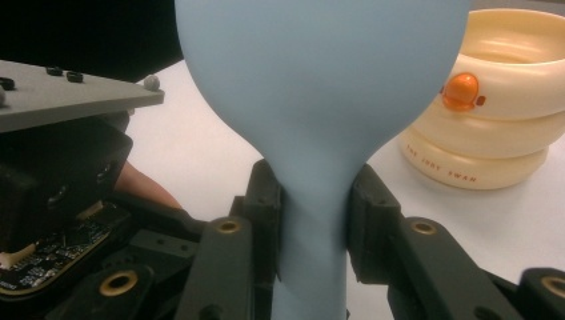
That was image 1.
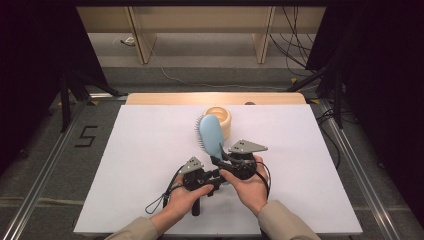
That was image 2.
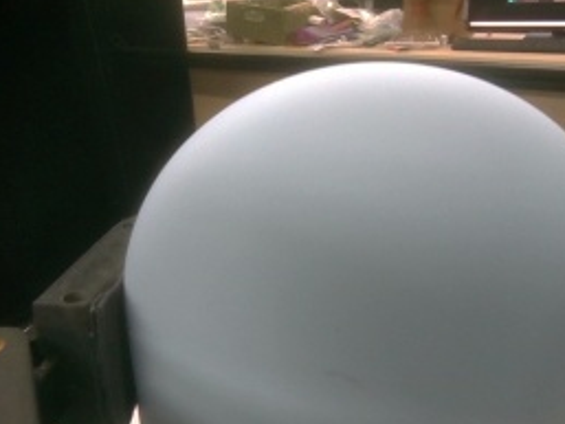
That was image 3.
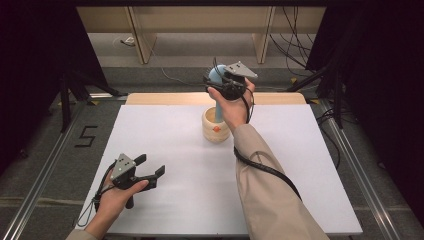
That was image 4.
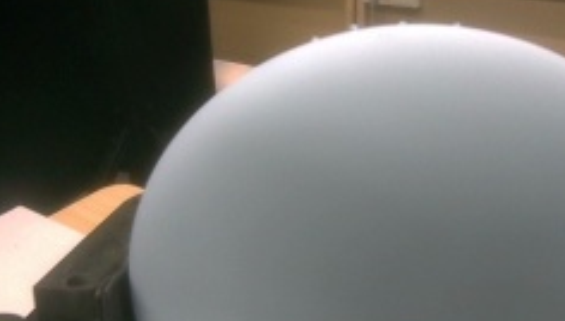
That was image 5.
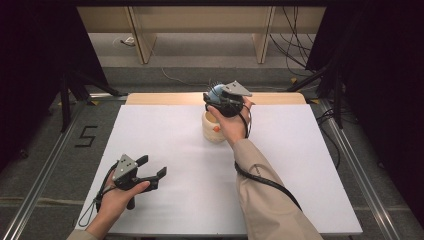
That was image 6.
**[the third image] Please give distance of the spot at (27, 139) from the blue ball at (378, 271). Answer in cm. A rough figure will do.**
About 132 cm

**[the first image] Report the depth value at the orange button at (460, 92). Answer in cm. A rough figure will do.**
About 17 cm

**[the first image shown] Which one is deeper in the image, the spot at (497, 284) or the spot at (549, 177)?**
The spot at (549, 177)

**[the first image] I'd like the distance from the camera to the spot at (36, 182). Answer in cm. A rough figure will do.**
About 8 cm

